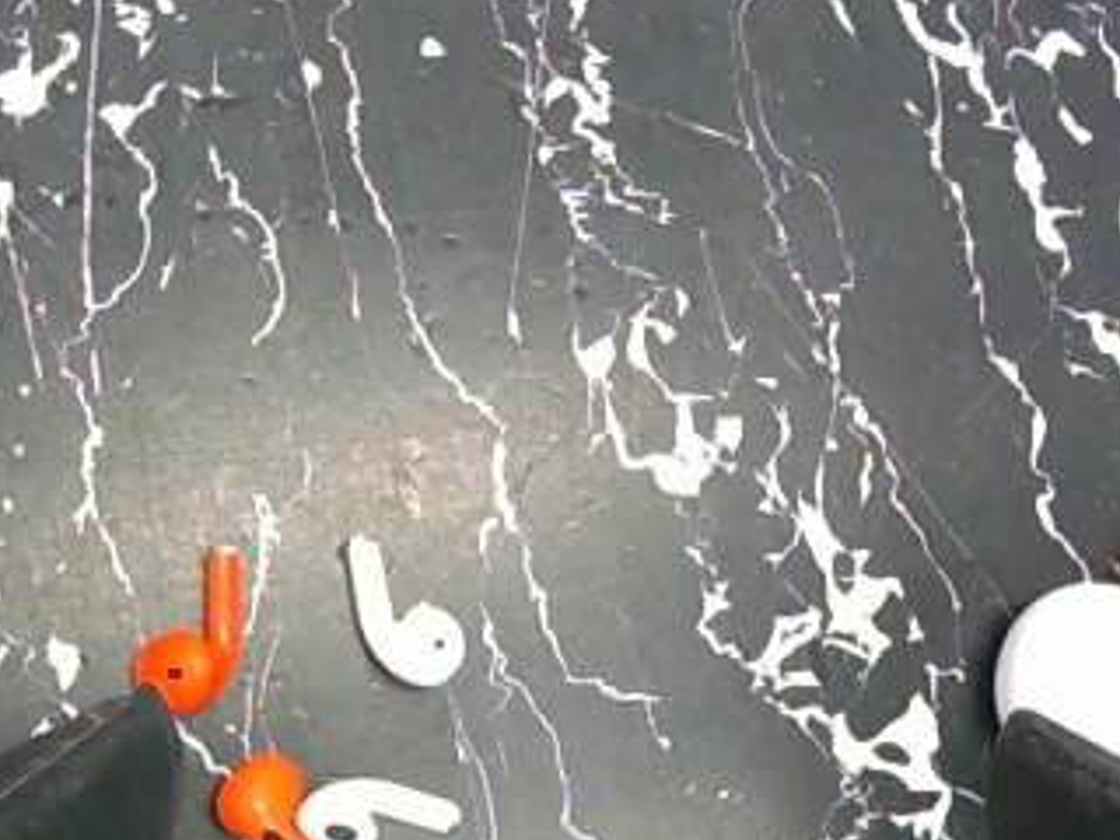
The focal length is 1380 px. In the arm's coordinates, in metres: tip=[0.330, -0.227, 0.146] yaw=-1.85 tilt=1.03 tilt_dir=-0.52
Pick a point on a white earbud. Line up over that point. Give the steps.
White earbud: pixel (418, 642)
Where the gripper would land: (345, 722)
Gap right in the picture ~ 0.013 m
Gap up in the picture ~ 0.015 m
Picture right, in the arm's axes = (cos(yaw), sin(yaw)) = (cos(-1.85), sin(-1.85)) = (-0.276, -0.961)
Picture up, in the arm's axes = (-sin(yaw), cos(yaw)) = (0.961, -0.276)
Move = gap right * picture right + gap up * picture up = 0.013 * (-0.276, -0.961) + 0.015 * (0.961, -0.276) = (0.011, -0.017) m
Target = tip + move = (0.330, -0.227) + (0.011, -0.017) = (0.341, -0.244) m
Length of the move = sqrt(0.011**2 + (-0.017)**2) = 0.02025 m
Already lined up (within 0.02 m)? 0.02025 >= 0.02, so no
